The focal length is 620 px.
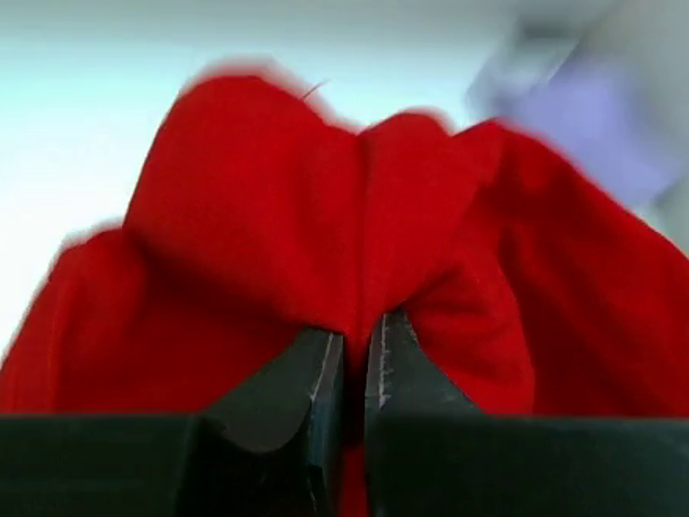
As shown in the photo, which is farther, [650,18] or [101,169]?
[650,18]

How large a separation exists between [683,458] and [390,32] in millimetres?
741

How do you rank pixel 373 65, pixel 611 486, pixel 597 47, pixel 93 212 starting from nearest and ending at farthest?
pixel 611 486 → pixel 93 212 → pixel 373 65 → pixel 597 47

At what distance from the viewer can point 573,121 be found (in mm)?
769

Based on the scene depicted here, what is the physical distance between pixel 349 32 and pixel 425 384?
665 millimetres

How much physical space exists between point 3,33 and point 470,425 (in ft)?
2.01

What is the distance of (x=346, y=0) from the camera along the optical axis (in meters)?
0.64

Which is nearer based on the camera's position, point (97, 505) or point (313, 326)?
point (97, 505)

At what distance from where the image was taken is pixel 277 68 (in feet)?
2.10

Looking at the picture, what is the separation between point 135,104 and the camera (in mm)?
558

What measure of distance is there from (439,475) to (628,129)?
89.4 centimetres

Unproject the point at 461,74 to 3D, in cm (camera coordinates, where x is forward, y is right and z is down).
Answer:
(75.5, 14.6, -23.0)

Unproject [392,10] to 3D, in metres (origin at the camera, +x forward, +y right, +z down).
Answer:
(0.679, 0.054, -0.278)

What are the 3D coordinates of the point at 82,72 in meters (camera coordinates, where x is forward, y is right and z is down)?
(0.549, -0.230, -0.163)

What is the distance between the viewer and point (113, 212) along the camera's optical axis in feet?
1.68

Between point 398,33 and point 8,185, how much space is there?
0.45 metres

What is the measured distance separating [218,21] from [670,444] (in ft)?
2.13

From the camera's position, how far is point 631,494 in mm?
31

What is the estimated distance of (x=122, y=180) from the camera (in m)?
0.53

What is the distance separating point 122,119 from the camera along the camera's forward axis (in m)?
0.55

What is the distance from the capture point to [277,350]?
0.13 metres

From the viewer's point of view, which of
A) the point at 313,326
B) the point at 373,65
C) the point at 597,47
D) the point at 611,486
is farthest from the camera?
the point at 597,47

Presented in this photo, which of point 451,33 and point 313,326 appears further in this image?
point 451,33
